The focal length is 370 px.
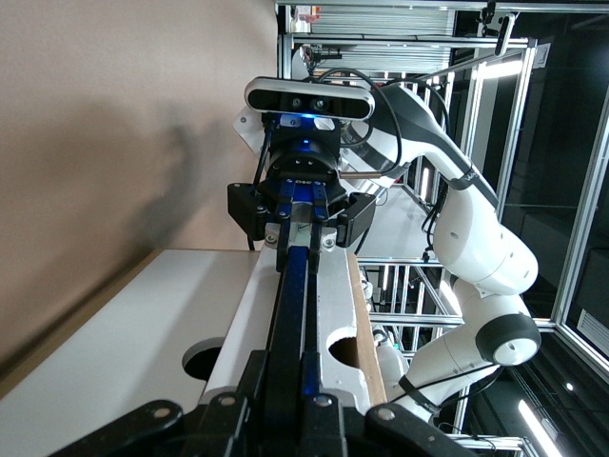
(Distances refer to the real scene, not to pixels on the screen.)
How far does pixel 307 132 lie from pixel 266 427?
0.26 m

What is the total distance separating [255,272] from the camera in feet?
0.86

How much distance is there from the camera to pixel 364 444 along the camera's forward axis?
106 millimetres

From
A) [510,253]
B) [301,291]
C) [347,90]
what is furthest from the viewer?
[510,253]

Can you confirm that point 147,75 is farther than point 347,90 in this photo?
Yes

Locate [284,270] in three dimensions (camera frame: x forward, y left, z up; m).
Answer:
(0.223, 0.014, -0.023)

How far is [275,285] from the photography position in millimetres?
242

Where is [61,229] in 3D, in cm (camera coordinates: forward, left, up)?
(23.5, 15.8, 0.2)

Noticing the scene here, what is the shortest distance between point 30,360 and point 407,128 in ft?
1.50

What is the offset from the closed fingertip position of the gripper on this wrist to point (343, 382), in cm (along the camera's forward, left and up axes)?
(1.0, -2.8, -0.8)

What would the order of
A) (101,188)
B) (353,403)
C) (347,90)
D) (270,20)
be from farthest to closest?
(270,20), (347,90), (101,188), (353,403)

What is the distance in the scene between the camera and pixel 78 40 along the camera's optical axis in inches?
9.67

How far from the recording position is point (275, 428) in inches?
4.73

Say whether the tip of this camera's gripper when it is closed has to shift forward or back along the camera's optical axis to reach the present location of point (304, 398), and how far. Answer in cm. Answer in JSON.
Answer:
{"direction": "back", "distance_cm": 4.2}

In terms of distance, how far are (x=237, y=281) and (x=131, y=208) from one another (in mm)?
117

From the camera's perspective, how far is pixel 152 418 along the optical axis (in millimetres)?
106

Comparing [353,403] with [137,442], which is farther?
[353,403]

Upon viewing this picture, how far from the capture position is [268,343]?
0.17 m

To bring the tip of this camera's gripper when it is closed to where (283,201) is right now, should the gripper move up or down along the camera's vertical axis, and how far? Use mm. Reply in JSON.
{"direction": "up", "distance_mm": 87}

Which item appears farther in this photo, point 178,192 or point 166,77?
point 178,192

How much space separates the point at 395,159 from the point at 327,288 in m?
0.29

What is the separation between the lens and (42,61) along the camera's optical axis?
0.704ft

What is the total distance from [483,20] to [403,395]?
1093 millimetres

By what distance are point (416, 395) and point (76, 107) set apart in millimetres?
787

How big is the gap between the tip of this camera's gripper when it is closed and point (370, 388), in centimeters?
5.8

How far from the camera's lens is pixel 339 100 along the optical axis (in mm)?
312

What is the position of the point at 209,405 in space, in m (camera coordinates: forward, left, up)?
(0.116, 0.031, -0.054)
